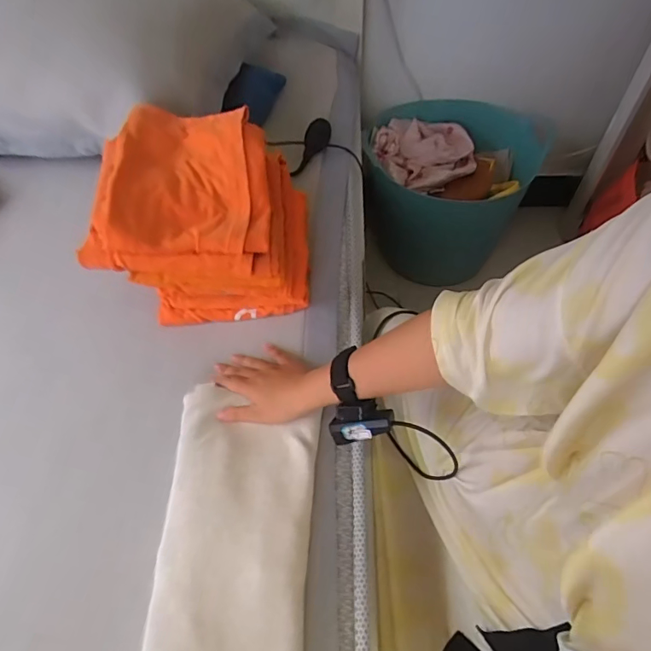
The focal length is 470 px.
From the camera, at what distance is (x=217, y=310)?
691mm

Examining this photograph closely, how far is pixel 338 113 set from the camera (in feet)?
3.186

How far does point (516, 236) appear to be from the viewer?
124.8cm

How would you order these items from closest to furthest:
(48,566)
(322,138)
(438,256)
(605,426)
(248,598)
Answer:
(605,426) < (248,598) < (48,566) < (322,138) < (438,256)

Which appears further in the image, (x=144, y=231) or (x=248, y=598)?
(x=144, y=231)

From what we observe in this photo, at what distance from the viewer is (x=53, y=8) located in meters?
0.711

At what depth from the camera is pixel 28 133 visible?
80.4 cm

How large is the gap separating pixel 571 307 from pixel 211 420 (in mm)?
428

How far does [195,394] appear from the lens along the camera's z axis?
0.601 meters

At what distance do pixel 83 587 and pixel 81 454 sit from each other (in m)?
0.148

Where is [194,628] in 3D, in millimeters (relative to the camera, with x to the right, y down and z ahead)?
(-126, 295, 446)

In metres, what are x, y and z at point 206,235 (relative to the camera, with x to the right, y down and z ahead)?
(-0.136, -0.101, 0.580)

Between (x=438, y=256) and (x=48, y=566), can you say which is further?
(x=438, y=256)

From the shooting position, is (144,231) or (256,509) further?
(144,231)

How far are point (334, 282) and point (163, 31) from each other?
1.402 feet

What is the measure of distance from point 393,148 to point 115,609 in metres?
1.024

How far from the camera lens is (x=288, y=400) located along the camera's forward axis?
0.554m

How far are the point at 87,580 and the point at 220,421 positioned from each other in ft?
0.710

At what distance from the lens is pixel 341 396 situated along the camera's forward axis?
511 mm

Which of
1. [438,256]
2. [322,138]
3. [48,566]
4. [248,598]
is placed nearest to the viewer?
[248,598]

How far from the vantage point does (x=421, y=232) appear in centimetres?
120.5

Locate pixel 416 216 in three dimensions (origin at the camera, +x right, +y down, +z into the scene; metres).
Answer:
(0.224, -0.258, 1.157)

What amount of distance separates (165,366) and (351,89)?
2.106 ft
